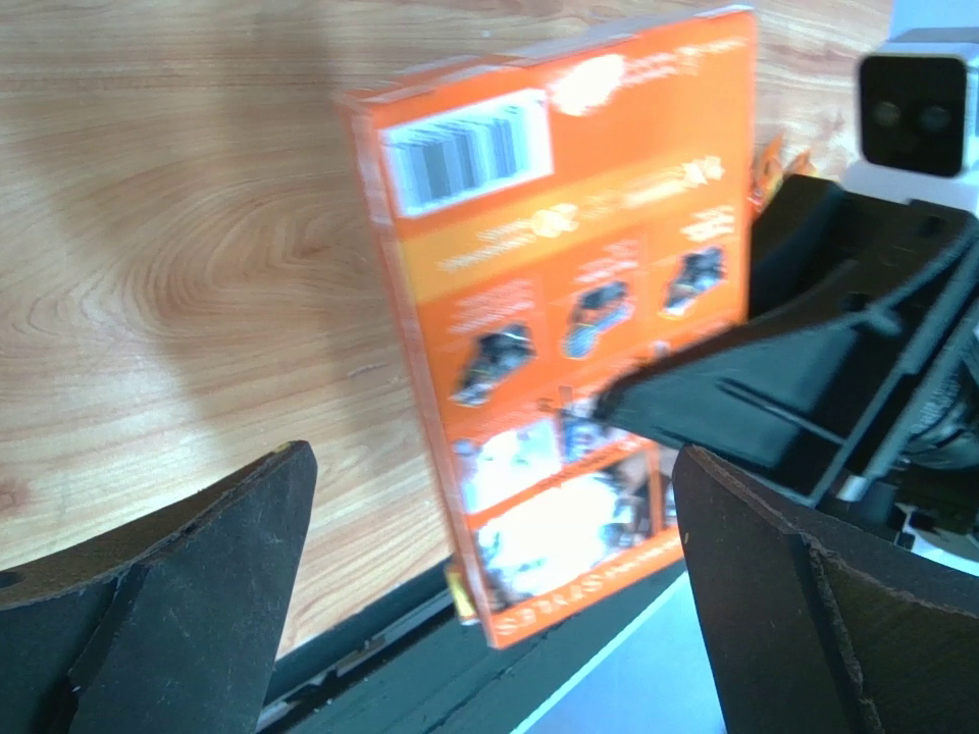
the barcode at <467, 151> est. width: 0.018 metres.
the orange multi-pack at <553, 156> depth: 0.145 metres.
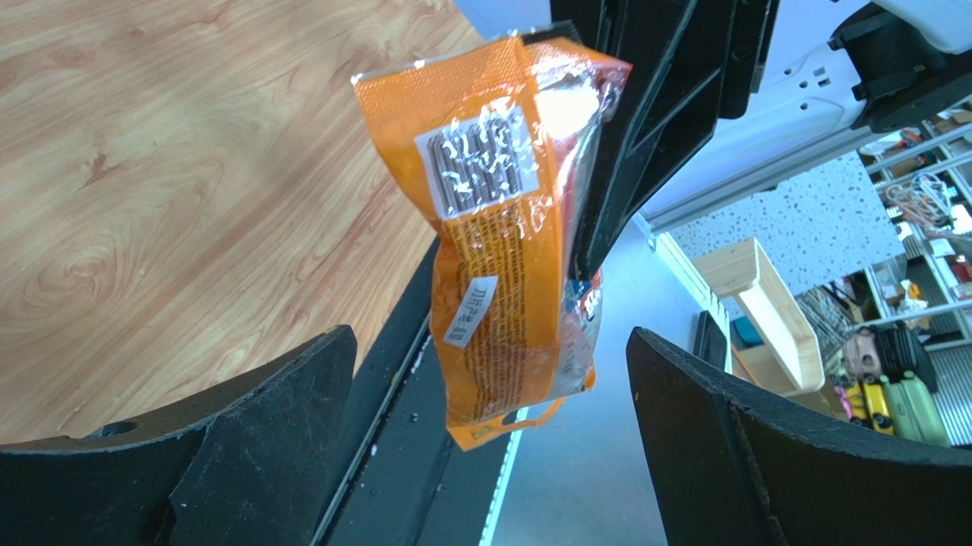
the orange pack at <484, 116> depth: 0.105 metres.
